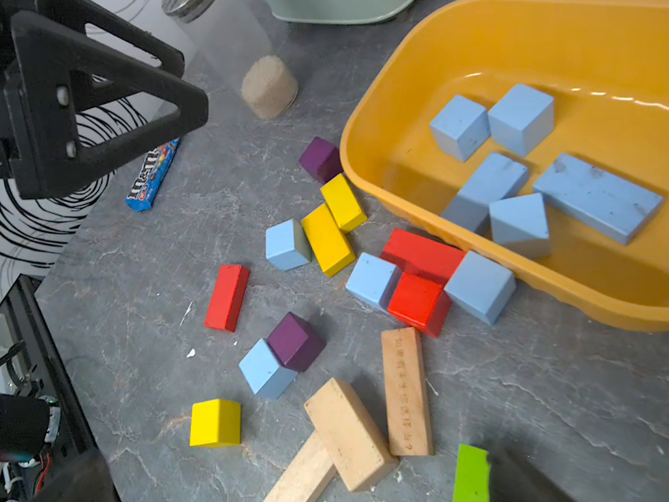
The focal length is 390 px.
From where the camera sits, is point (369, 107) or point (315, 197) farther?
point (315, 197)

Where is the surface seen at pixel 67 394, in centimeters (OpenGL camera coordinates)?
(-32.3, -16.1, -44.2)

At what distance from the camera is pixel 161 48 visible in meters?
0.242

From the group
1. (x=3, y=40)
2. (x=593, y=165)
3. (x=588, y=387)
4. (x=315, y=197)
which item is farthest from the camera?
(x=315, y=197)

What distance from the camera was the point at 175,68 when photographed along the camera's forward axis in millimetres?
249

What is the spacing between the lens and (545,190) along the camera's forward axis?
27.1cm

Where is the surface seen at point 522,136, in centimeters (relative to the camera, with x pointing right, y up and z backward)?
(12.8, 7.4, -28.3)

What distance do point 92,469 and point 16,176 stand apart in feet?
0.414

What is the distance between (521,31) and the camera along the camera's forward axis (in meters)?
0.295

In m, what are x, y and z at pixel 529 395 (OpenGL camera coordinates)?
(0.115, -0.080, -0.248)

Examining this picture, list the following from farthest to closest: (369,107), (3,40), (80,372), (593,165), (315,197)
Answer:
(80,372) → (315,197) → (369,107) → (593,165) → (3,40)

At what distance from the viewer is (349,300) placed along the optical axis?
325 millimetres

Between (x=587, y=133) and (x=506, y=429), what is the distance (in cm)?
19.4

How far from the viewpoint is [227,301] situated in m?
0.364

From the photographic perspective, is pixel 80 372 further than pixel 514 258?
Yes

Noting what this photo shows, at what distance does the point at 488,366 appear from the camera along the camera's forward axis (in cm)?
26.3

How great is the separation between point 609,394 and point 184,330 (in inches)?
13.78

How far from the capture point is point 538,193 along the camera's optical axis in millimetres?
258

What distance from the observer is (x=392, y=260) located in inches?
12.07

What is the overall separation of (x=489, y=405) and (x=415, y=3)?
1.245 feet

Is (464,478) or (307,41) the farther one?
(307,41)

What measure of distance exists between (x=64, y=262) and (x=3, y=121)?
1.671 feet

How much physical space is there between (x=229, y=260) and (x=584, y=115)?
0.326 metres
